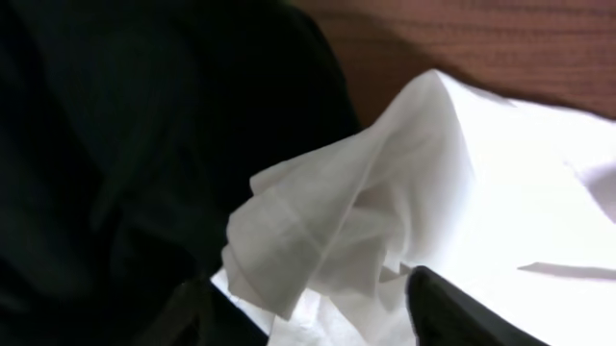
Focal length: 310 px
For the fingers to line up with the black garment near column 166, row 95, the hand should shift 7.5 centimetres left.
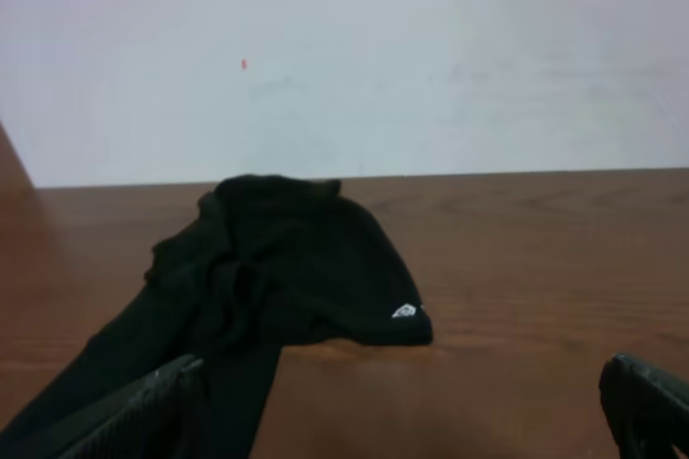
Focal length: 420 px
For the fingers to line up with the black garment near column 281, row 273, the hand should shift 11.8 centimetres left.
